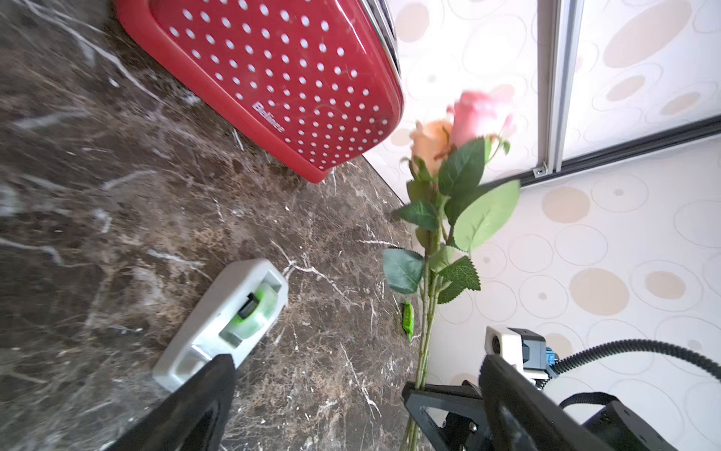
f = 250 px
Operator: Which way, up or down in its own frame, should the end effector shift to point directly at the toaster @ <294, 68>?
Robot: up
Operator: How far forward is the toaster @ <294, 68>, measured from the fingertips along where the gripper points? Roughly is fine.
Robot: 23 cm
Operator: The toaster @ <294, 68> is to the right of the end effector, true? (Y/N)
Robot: N
